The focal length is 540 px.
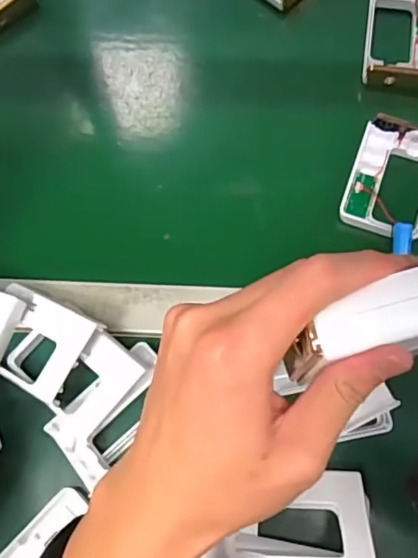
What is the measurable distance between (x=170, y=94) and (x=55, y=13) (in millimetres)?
161

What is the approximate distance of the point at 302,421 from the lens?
19.0cm

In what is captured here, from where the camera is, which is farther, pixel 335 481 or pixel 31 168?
pixel 31 168

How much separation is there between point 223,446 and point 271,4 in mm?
478

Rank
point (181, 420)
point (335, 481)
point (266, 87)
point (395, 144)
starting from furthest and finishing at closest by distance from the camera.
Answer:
point (266, 87)
point (395, 144)
point (335, 481)
point (181, 420)

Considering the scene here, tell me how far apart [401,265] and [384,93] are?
34.9 centimetres

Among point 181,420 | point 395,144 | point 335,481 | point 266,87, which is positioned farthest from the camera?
point 266,87

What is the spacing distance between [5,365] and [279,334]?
279mm

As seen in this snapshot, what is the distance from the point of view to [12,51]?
21.38 inches

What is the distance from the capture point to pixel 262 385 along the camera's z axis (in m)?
0.18

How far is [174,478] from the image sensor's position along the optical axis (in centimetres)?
19.5

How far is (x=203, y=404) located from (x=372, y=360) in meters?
0.06

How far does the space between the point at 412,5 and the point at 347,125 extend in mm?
135

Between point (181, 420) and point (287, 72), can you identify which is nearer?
point (181, 420)

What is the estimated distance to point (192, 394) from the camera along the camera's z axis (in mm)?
187

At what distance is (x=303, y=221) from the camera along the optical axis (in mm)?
459

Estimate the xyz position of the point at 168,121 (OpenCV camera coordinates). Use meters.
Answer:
(-0.037, -0.142, 0.493)

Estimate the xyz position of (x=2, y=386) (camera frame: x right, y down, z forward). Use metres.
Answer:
(-0.153, 0.079, 0.407)

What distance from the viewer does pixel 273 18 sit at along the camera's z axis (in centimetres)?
53.0

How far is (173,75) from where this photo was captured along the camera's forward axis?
0.51m

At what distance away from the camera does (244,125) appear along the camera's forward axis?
505 mm

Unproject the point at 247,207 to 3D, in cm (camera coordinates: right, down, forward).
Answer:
(3.3, -6.2, 47.0)

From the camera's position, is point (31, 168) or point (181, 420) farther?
point (31, 168)
